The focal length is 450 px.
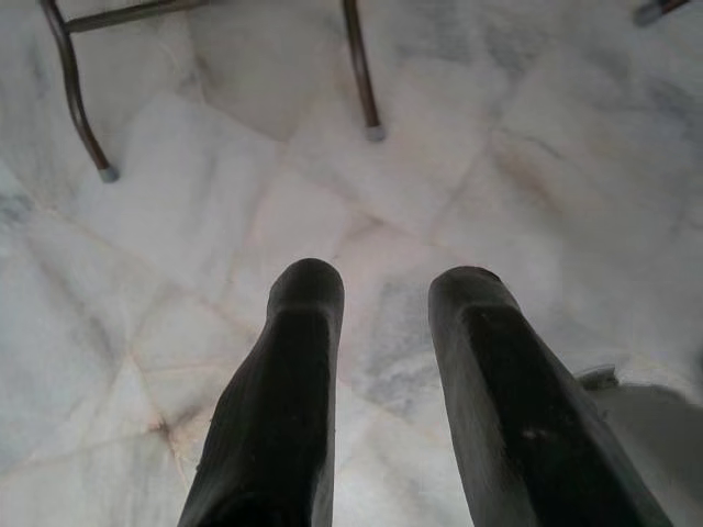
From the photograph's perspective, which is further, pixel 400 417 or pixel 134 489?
pixel 134 489

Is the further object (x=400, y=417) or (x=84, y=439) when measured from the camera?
(x=84, y=439)

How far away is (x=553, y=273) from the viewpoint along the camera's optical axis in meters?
0.604

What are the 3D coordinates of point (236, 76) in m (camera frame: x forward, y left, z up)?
(0.737, 0.195, 0.306)

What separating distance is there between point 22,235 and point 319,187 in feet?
1.778

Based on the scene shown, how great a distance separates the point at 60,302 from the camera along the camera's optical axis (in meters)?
0.751

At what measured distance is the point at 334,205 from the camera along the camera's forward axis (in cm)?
66.4

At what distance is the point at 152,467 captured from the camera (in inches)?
27.54

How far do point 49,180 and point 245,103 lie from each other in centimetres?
37.9

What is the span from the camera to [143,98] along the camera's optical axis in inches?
30.25

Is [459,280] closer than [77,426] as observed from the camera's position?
Yes

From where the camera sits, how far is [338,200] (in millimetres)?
662

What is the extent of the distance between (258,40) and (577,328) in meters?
0.663

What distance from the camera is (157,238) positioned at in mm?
724

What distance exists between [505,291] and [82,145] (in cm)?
87.9

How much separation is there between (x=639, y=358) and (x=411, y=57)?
51.8 centimetres

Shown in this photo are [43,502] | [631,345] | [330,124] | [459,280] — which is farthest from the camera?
[43,502]

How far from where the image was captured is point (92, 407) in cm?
72.5

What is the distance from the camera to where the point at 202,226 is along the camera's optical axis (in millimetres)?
708

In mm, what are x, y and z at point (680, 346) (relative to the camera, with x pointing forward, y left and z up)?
(571, -416, -108)

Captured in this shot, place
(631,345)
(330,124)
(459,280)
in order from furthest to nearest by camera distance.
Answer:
(330,124), (631,345), (459,280)

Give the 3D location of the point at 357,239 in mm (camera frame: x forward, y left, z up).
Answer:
(654, -3, 32)

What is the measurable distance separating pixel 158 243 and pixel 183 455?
1.098 ft
